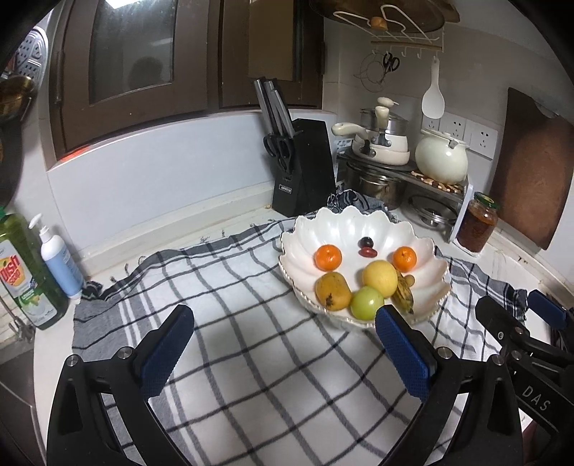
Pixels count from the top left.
checking depth order, pixel x=370, y=370 or pixel x=142, y=196 nearer the camera? pixel x=370, y=370
Between pixel x=370, y=370 and pixel x=109, y=234, what's the distance (cm)? Digits only. 53.0
How far away does pixel x=219, y=152 sit from the point where this was shot (cm)? Digits only. 44.7
Of pixel x=144, y=140 and pixel x=322, y=95, which sits deeper in the scene? pixel x=322, y=95
Please report the distance between the lens and pixel x=354, y=232. Give it in cm. Digits only. 43.4
Are the camera and pixel x=109, y=234 separated by more than 67 cm? No
